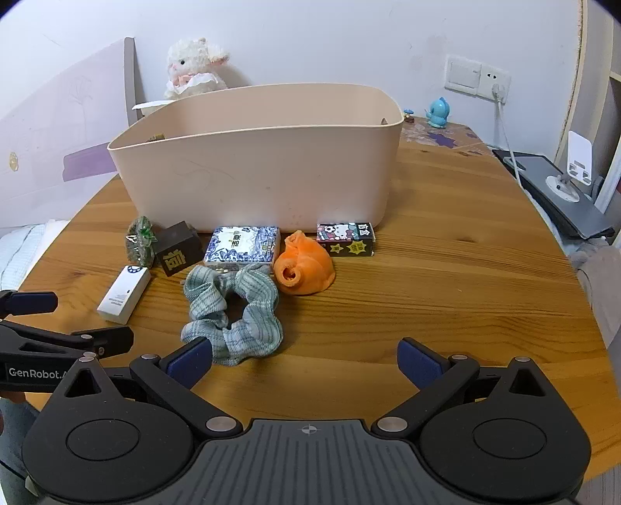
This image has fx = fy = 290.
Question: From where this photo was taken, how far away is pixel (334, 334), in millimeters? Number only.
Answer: 209

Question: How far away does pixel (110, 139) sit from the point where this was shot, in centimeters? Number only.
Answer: 59.0

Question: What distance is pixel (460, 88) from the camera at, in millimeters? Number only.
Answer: 507

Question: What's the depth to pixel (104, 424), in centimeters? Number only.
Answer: 4.7

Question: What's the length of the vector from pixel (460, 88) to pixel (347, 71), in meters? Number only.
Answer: 0.267

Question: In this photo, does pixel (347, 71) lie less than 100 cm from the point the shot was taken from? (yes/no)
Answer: Yes.

